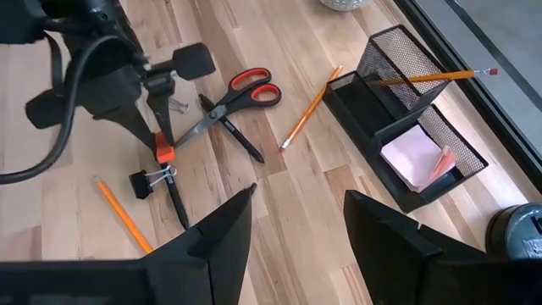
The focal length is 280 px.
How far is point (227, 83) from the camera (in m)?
0.42
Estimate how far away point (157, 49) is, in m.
0.44
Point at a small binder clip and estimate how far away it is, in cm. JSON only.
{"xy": [140, 178], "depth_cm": 34.1}
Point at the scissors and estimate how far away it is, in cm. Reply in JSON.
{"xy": [241, 97], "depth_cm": 39.7}
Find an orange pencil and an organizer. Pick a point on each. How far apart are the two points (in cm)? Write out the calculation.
Orange pencil: pixel (317, 101), depth ≈ 41.1 cm
Organizer: pixel (377, 110), depth ≈ 38.4 cm
Offset in the image plane ≈ 8.2 cm
Depth offset = 41.1 − 38.4 = 2.7 cm
Distance = √(offset in the image plane² + depth offset²) = √(8.2² + 2.7²) = 8.6 cm
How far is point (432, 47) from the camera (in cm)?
47.2
